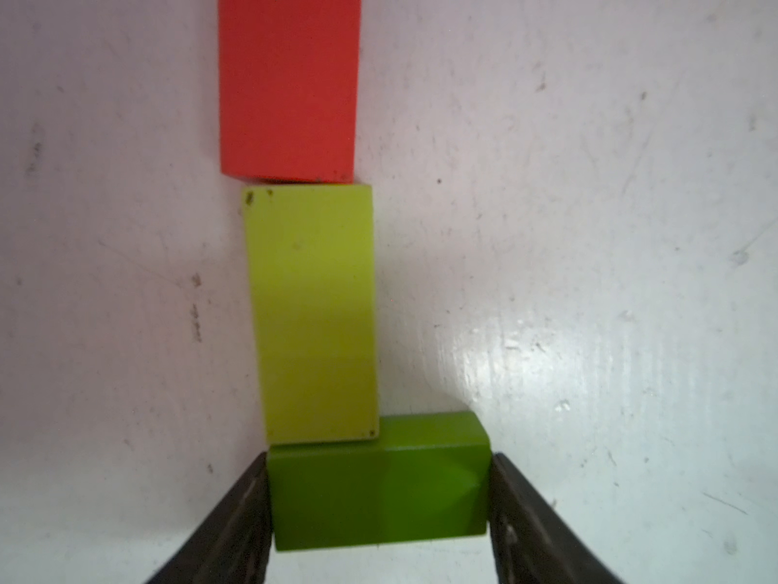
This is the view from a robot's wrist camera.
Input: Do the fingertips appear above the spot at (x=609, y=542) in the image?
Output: yes
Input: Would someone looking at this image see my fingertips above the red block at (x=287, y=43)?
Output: no
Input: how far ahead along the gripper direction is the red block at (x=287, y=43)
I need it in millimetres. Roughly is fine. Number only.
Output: 19
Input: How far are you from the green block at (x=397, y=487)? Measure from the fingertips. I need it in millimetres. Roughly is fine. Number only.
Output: 10
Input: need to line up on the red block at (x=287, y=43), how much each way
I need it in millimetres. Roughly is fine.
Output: left by 19 and up by 100
